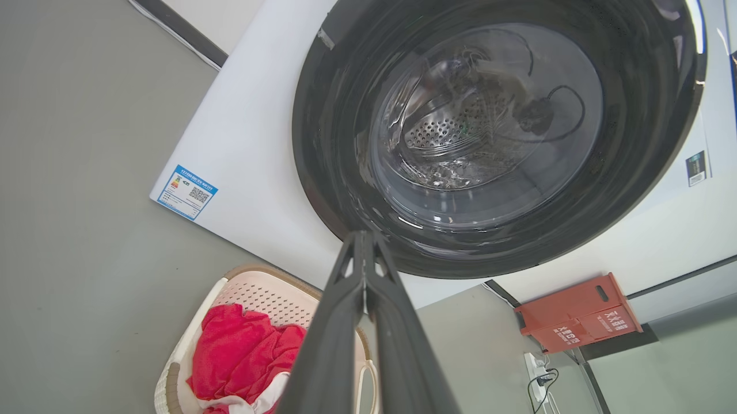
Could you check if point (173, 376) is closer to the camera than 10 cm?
no

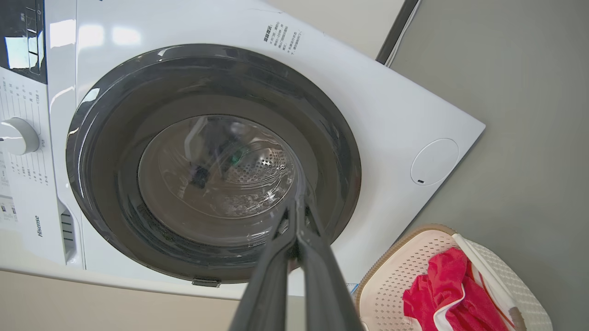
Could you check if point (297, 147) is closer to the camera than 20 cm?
no

